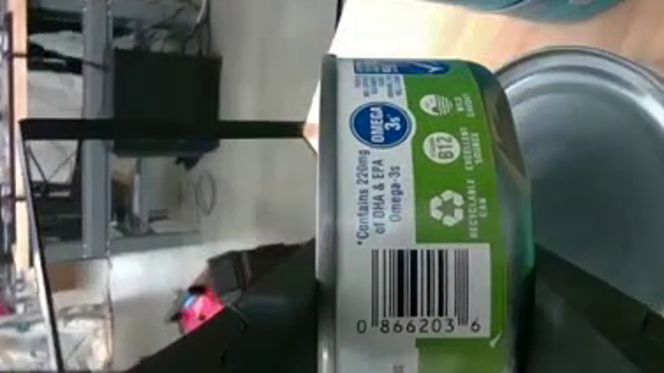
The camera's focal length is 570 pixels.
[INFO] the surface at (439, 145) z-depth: 0.3 feet
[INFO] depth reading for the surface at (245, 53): 8.4 feet
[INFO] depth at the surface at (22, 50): 7.9 feet
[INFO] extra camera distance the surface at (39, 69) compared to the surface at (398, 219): 8.3 feet
